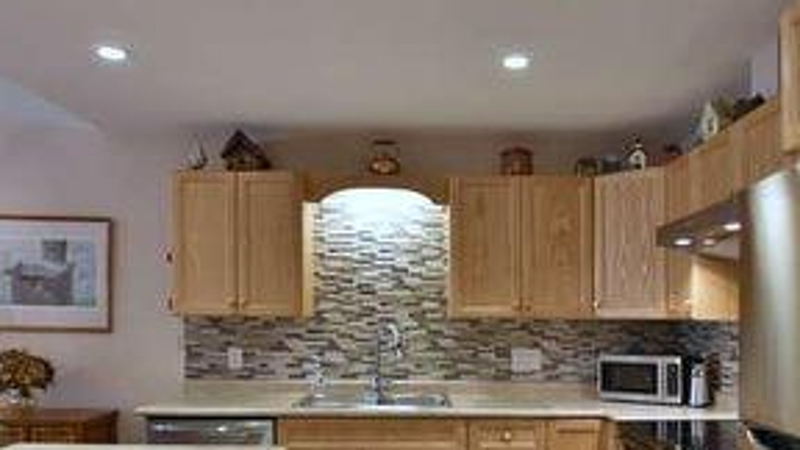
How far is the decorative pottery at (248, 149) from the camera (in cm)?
371.5
